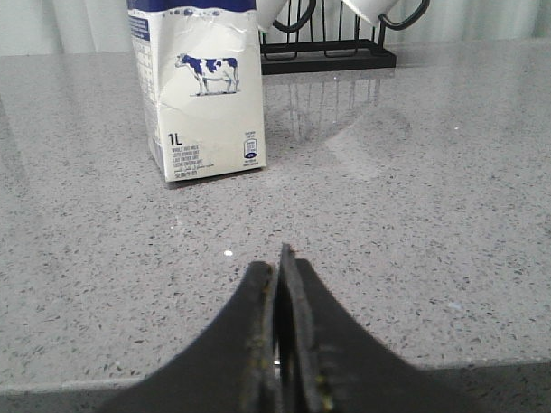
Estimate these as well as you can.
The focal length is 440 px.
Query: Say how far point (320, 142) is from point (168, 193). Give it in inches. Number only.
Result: 5.5
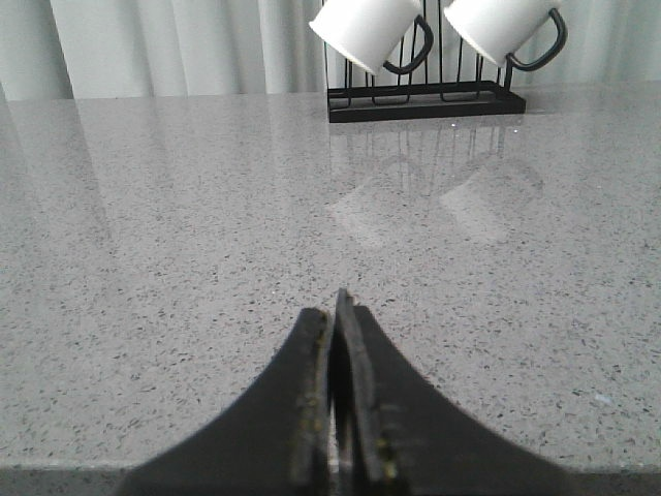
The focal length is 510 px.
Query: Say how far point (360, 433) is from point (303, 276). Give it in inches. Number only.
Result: 8.6
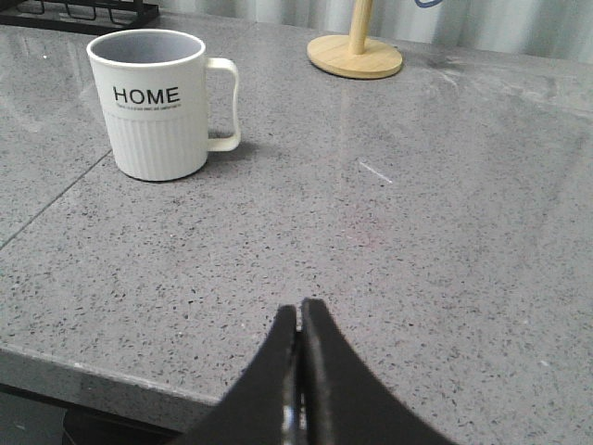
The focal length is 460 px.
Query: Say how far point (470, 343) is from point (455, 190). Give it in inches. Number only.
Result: 6.2
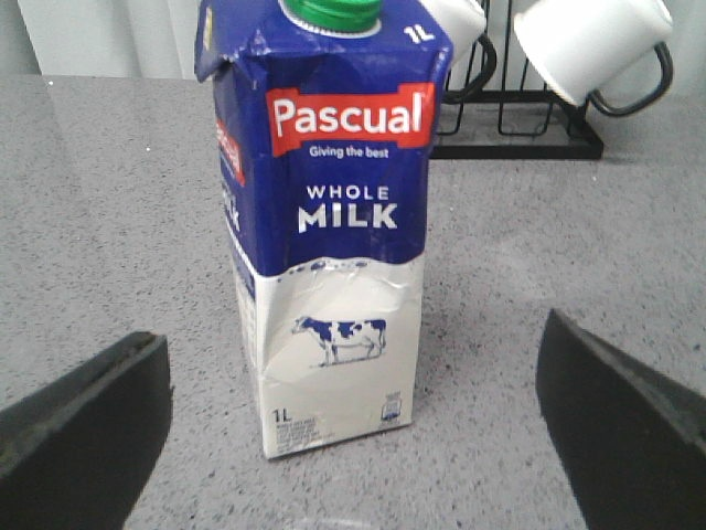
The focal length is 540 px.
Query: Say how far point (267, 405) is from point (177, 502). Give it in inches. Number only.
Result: 2.5
